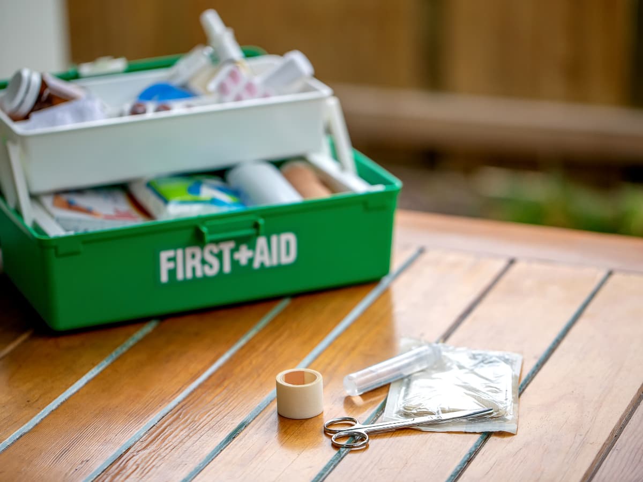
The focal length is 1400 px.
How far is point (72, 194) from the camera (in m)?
1.147
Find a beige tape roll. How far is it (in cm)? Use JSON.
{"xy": [299, 393], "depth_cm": 97.3}
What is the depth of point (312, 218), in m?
1.142
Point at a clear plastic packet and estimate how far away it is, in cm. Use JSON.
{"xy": [460, 390], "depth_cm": 100.6}
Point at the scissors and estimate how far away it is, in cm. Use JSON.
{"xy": [388, 426], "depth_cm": 96.4}
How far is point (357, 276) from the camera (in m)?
1.185
